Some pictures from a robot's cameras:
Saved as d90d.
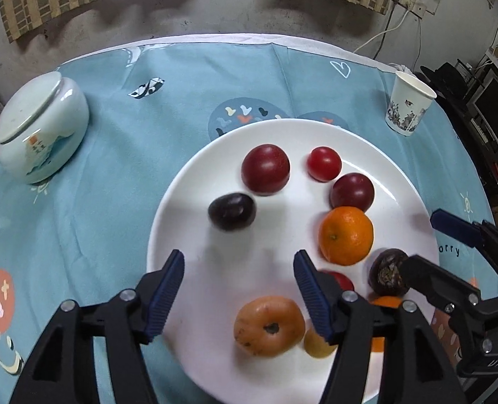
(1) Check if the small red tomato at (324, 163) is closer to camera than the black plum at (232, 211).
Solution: nope
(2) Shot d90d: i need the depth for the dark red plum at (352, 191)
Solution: ~16.4 centimeters
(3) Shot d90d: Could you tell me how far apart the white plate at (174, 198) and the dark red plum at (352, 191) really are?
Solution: ~13.8 centimeters
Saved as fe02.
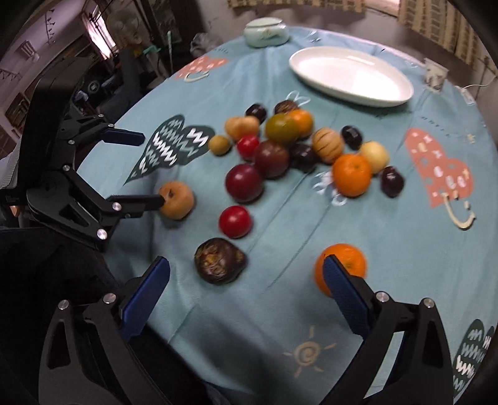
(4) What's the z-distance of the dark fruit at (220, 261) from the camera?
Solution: ~16.0 centimeters
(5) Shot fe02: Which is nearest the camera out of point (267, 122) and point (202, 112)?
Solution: point (267, 122)
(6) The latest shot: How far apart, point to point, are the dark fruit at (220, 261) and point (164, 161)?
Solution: ~18.5 centimeters
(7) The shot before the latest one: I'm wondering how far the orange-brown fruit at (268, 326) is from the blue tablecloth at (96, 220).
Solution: ~16.3 centimeters
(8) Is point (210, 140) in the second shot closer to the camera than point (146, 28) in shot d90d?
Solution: yep
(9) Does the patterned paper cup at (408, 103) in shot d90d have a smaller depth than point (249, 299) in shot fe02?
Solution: nope
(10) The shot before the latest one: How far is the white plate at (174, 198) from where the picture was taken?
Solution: ~14.9 centimeters
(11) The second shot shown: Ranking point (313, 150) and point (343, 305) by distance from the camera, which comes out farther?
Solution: point (313, 150)
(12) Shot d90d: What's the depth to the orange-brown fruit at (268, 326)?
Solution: ~11.5 centimeters
